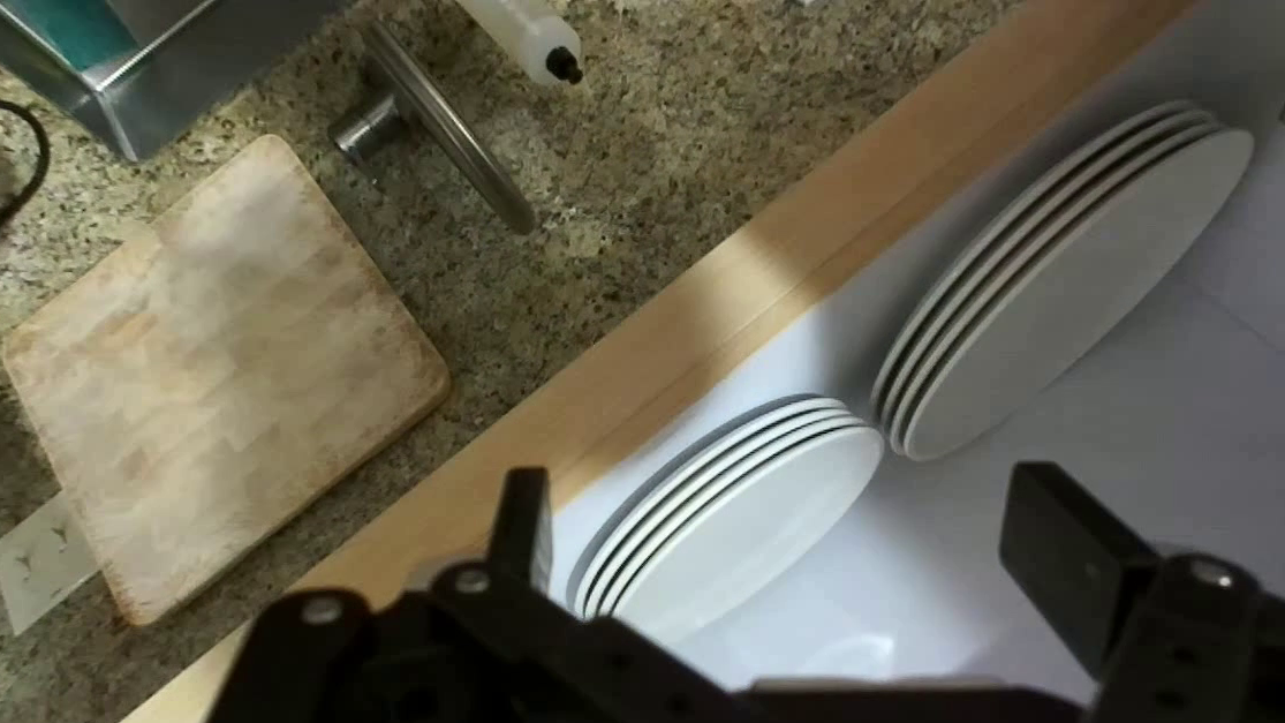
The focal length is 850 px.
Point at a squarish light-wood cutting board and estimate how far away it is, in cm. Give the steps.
Pixel: (231, 369)
Endpoints: (65, 493), (368, 255)
Apparent span = sqrt((368 - 65)^2 + (493 - 255)^2) = 385 px
Physical span ≈ 36.1 cm
Depth = focal length * physical span / apparent span = 850 * 36.1 / 385 = 79.7 cm
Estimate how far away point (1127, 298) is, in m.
0.58
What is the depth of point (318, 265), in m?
0.82
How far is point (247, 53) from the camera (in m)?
0.86
